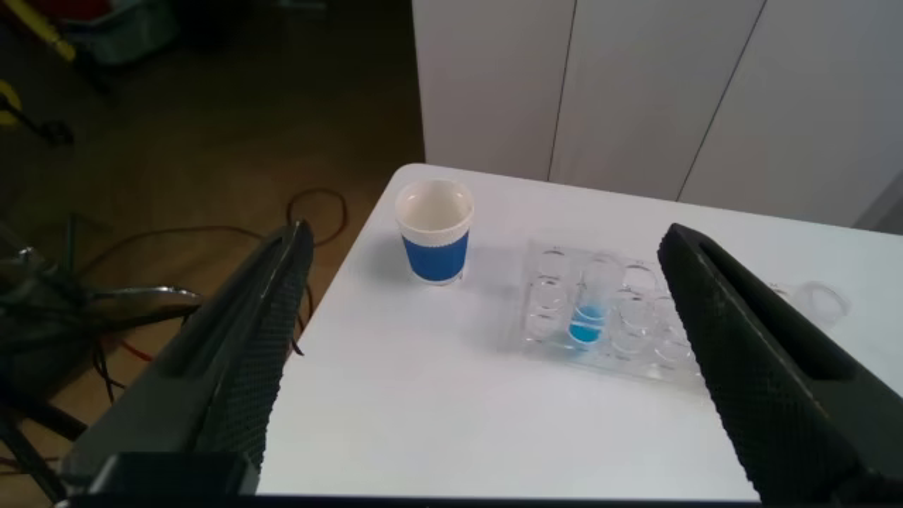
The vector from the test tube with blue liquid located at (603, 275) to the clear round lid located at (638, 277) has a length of 3.1 centimeters.
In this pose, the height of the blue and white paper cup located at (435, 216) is 8.9 centimeters.
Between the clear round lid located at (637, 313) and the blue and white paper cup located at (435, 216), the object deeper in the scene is the blue and white paper cup.
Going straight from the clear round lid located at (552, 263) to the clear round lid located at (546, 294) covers 3.4 centimeters.
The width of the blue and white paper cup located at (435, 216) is 6.3 centimeters.
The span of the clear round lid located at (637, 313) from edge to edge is 2.9 centimeters.
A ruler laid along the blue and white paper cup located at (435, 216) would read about 10.8 centimeters.
